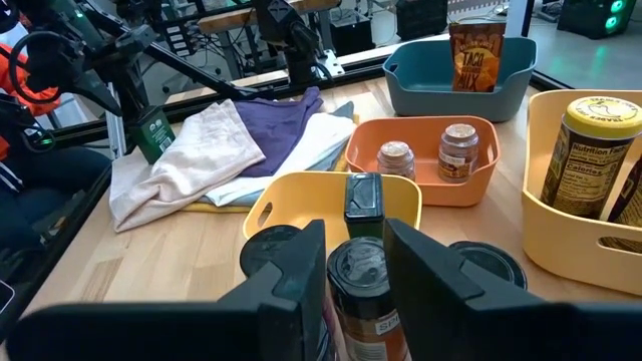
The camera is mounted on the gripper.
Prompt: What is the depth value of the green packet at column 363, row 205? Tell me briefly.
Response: Estimated at 25.9 cm.

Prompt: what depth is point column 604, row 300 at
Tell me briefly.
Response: 24.9 cm, roughly.

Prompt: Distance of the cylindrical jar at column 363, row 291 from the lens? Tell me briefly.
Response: Around 17.4 cm.

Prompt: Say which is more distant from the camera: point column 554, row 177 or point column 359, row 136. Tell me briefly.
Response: Farther: point column 359, row 136

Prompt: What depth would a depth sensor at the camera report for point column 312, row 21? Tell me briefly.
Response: 208.3 cm or so.

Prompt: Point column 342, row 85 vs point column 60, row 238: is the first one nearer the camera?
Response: No

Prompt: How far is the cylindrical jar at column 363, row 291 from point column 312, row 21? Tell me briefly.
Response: Roughly 219.2 cm.

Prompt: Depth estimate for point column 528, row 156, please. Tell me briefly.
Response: Maybe 30.6 cm.

